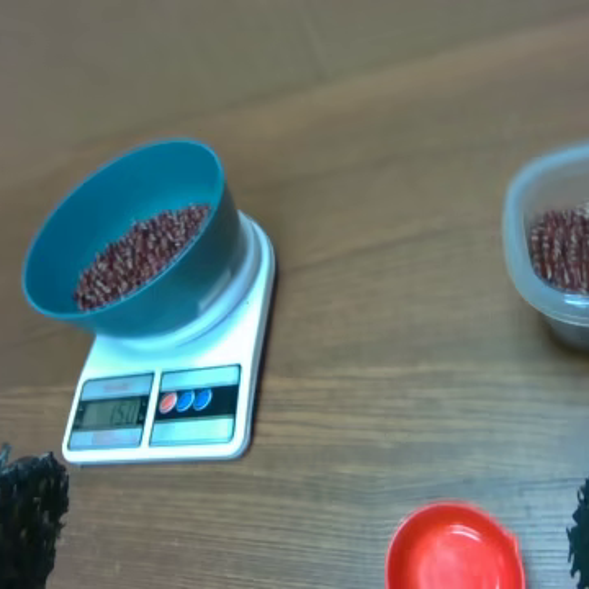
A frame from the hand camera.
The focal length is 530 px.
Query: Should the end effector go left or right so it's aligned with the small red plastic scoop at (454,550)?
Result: right
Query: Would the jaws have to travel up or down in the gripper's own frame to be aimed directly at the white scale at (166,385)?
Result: down
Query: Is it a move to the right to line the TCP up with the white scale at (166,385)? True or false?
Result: false
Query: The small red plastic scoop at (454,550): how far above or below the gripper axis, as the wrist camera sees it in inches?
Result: down 6.2
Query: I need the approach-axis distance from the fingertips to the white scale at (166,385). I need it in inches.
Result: 9.9
